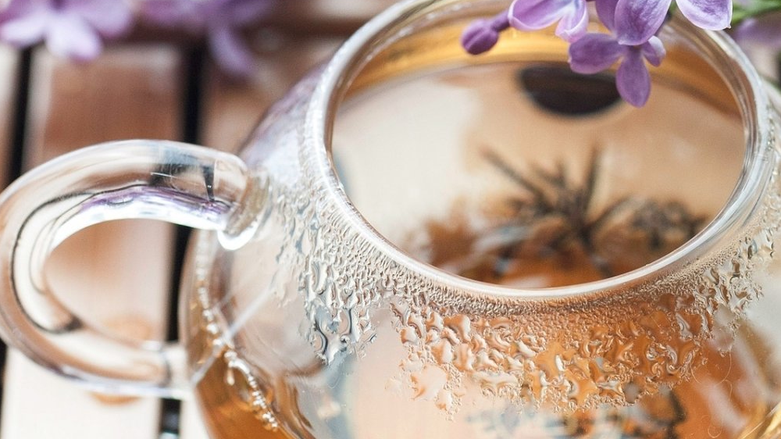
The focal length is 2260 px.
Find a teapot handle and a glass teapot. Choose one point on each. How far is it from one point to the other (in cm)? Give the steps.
Teapot handle: pixel (94, 204), depth ≈ 28.5 cm
Glass teapot: pixel (548, 301), depth ≈ 26.7 cm
Difference in the image plane ≈ 5.8 cm
Depth difference = 28.5 - 26.7 = 1.8 cm
Straight-line distance = √(difference in the image plane² + depth difference²) = √(5.8² + 1.8²) = 6.1 cm
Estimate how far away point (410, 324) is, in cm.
27.7
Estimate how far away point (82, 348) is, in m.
0.308
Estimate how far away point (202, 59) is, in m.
0.369
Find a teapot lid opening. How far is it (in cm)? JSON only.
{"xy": [540, 155], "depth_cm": 33.5}
